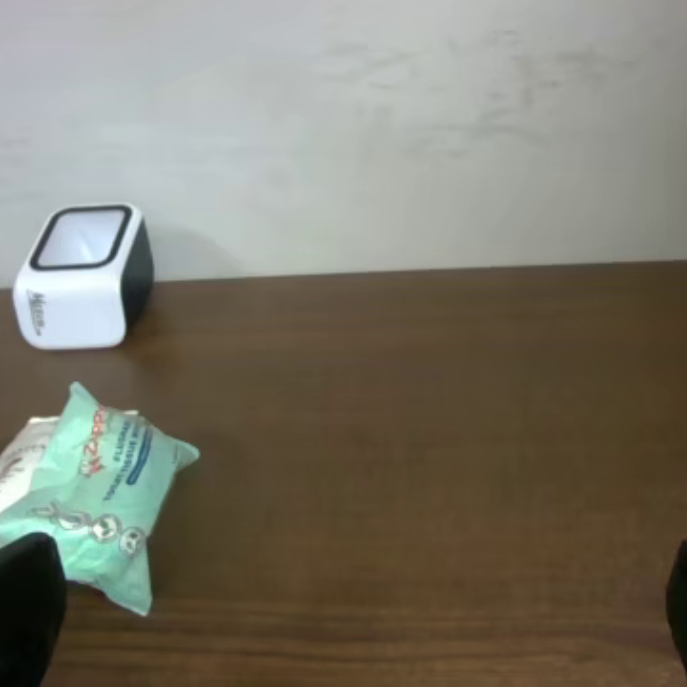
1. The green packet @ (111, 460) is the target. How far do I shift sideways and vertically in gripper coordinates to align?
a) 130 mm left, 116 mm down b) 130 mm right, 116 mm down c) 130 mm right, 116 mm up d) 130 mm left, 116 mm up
a
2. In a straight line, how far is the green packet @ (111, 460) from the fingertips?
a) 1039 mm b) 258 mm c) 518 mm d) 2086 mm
b
